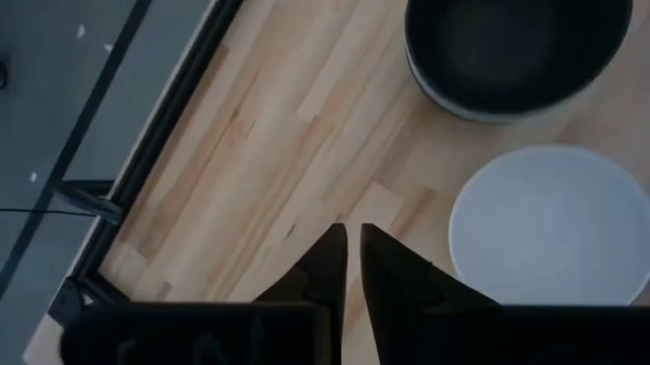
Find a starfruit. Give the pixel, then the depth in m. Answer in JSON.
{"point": null, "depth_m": null}
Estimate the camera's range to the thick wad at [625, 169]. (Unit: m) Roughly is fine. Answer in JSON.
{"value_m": null}
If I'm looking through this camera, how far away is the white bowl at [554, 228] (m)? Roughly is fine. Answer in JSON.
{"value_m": 0.32}
